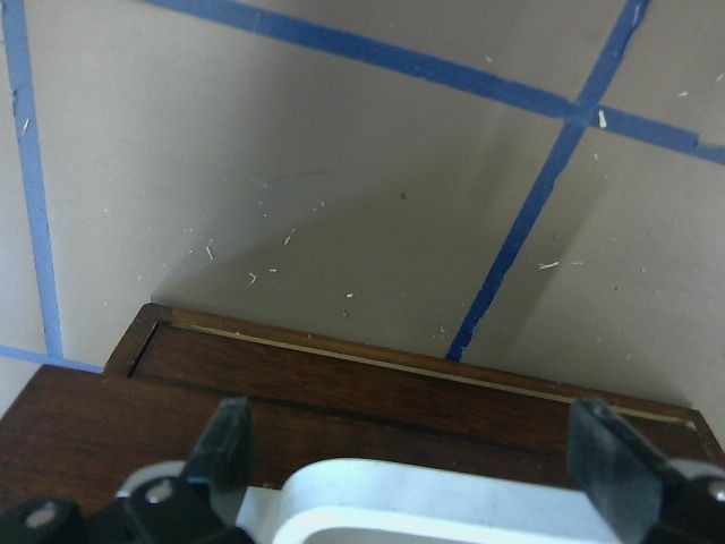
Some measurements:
the surface at (483, 268) / the surface at (320, 147) distance ... 10.5 cm
the surface at (298, 438) range from camera ... 25.4 cm
nearer of the surface at (8, 356) and the surface at (13, 252) ... the surface at (13, 252)
camera proximity the surface at (320, 147) vs the surface at (249, 292) ... the surface at (320, 147)
the surface at (483, 268) distance to camera ... 27.8 cm
the surface at (218, 219) distance to camera ... 26.9 cm
3D distance between the surface at (218, 219) and the surface at (298, 438) ... 11.6 cm
